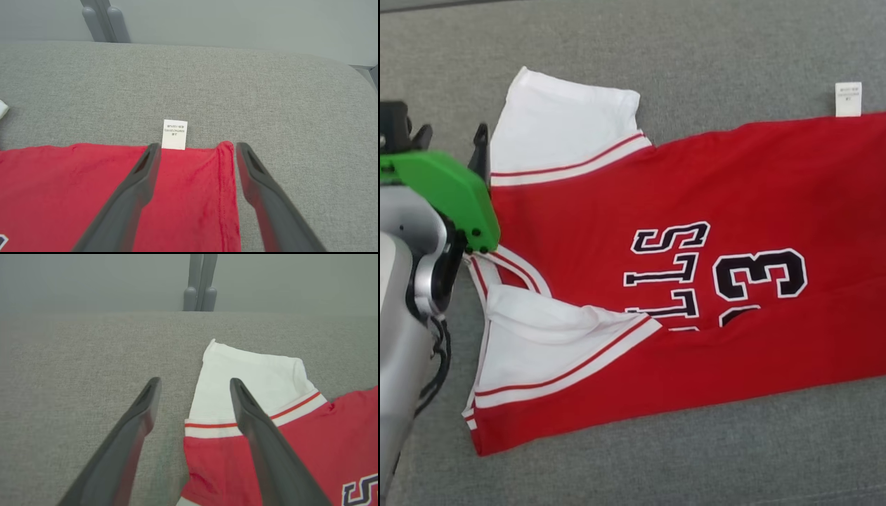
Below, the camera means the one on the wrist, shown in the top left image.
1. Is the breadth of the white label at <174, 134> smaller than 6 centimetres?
Yes.
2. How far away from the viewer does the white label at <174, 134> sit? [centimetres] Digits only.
21.1
